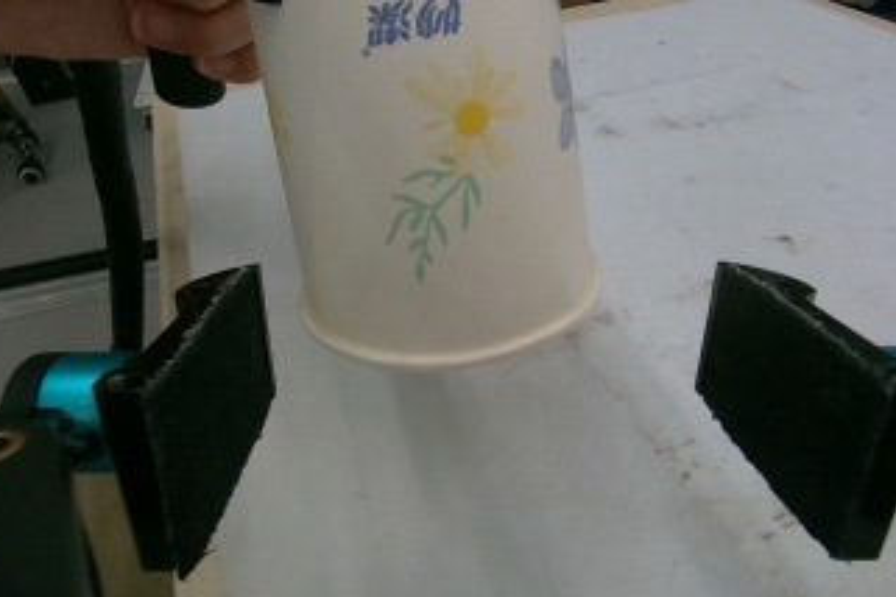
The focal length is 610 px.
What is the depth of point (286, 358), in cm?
24.1
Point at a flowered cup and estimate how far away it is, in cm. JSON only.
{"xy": [420, 85], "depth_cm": 10.3}
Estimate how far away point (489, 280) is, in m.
0.116
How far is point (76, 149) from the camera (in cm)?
202.9
